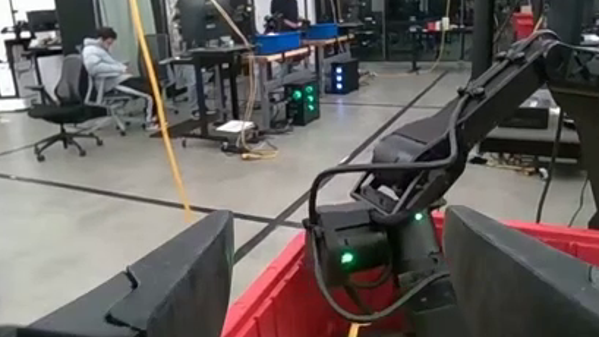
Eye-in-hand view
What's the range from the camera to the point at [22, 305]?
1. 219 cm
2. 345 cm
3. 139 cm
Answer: 1
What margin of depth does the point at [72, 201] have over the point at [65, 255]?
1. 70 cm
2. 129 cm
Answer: 1
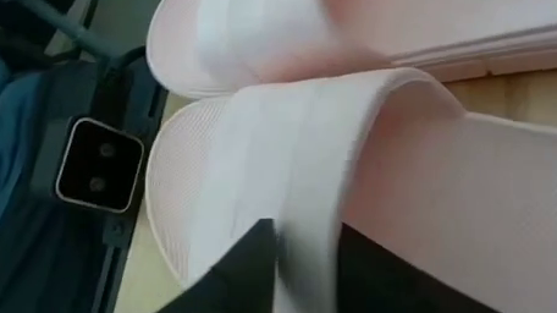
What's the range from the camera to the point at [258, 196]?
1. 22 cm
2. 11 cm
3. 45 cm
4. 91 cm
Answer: 2
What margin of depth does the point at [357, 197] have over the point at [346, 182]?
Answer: 5 cm.
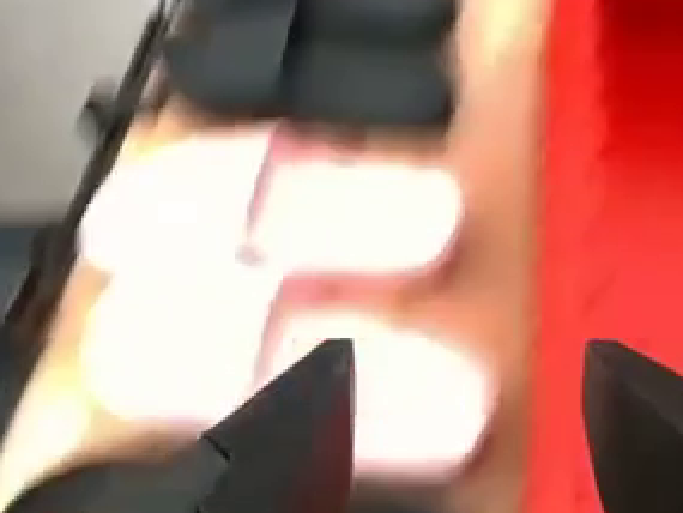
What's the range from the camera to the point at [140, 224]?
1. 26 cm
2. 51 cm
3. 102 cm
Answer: 2
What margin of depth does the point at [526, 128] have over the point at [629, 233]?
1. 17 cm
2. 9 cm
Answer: 2
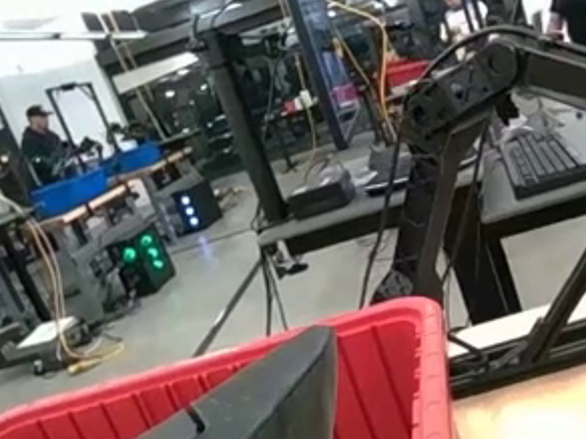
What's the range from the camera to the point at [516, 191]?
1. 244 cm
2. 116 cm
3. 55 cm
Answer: 2
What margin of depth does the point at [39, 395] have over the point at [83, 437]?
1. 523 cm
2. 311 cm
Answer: 2
